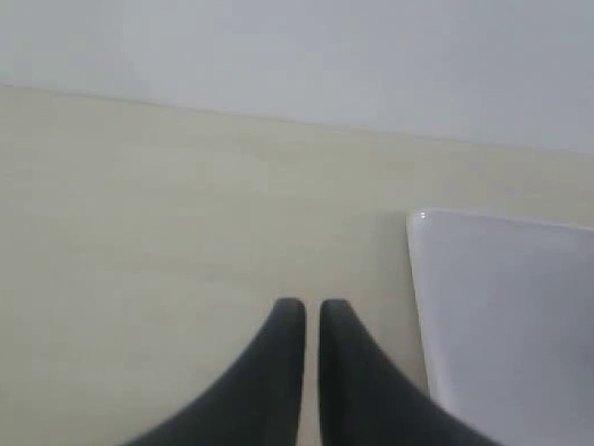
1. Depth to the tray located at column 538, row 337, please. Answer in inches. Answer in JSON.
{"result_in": 15.6}
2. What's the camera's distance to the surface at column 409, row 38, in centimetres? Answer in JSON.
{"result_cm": 60.3}
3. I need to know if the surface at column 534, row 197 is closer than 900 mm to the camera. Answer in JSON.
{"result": true}
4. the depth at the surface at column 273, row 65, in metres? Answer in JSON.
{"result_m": 0.624}
